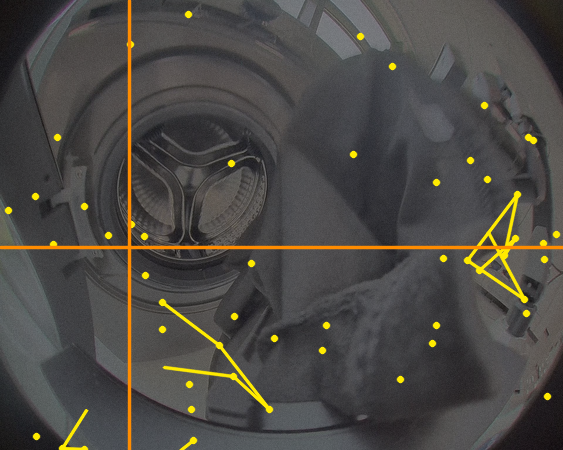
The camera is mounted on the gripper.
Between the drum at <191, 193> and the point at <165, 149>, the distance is 15.5 cm.
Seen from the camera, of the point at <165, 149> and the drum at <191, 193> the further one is the drum at <191, 193>.
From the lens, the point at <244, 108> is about 18.4 cm away.
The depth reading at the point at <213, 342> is 38.0 cm.
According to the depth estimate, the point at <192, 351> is 34.4 cm from the camera.
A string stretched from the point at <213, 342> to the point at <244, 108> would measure 59.5 cm.
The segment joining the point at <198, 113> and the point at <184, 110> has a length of 1.9 cm.
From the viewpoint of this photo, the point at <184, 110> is 14.0 cm away.
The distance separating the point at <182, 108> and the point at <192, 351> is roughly 60.0 cm.
